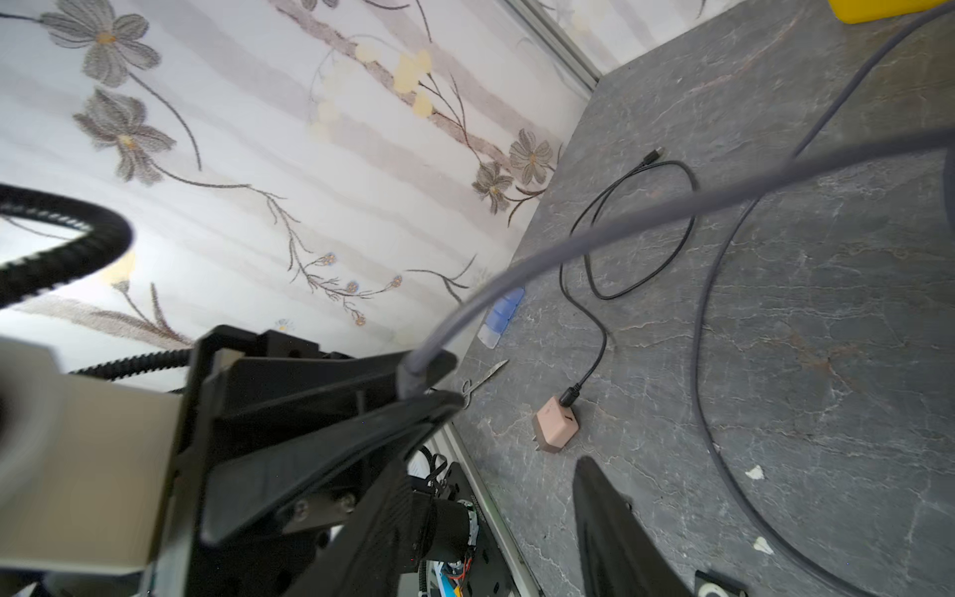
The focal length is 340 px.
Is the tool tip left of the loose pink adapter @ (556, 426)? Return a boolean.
True
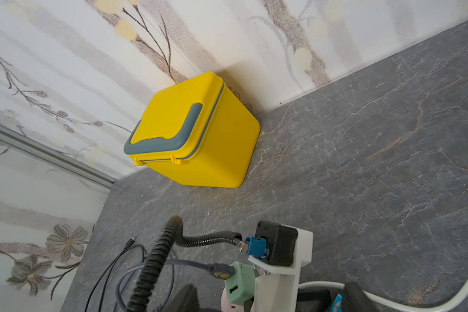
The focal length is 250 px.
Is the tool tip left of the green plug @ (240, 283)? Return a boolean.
False
